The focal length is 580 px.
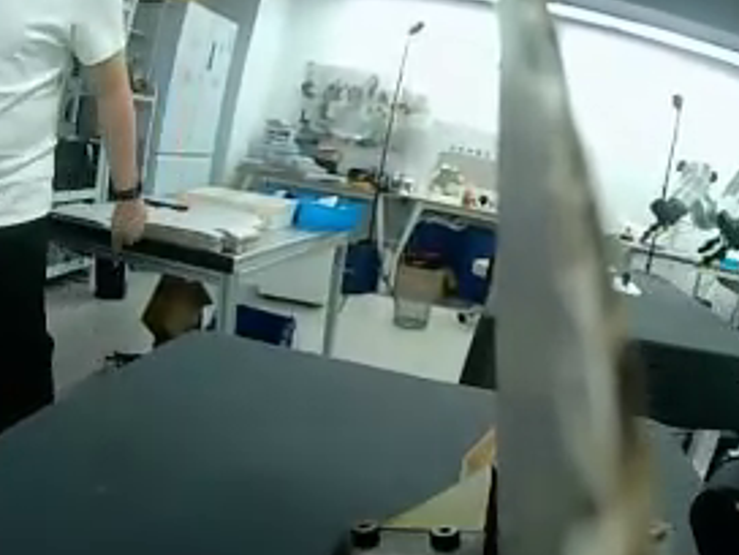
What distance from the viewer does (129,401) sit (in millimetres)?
578

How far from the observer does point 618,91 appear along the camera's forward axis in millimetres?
4150

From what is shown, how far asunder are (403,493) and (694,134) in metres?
4.601

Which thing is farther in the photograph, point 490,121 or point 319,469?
point 490,121

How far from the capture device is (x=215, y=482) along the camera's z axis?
46.4 centimetres

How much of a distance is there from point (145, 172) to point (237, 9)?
5.119 feet

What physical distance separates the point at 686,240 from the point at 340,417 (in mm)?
3726

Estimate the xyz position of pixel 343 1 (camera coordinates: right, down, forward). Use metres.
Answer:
(-0.327, -2.391, 4.617)

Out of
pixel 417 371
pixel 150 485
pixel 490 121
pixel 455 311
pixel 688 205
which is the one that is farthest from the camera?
pixel 490 121

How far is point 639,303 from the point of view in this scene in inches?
58.67

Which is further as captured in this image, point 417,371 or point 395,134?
point 395,134

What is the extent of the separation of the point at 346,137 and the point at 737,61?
3413 mm

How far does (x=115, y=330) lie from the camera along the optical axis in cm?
269.0

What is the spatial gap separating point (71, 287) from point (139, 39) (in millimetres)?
1634

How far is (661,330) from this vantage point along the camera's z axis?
1206 mm

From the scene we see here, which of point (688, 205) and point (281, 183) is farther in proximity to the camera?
point (281, 183)

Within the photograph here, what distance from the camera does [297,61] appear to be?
4.766 metres

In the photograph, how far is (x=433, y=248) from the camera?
167.48 inches

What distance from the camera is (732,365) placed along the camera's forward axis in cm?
106.0

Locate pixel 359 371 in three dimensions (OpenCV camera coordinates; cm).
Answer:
(-1.5, 12.5, 76.6)

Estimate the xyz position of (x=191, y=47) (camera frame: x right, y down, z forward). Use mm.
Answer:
(-1289, -1531, 3585)

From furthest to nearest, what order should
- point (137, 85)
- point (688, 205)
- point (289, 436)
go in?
1. point (137, 85)
2. point (688, 205)
3. point (289, 436)

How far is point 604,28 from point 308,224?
3.490m
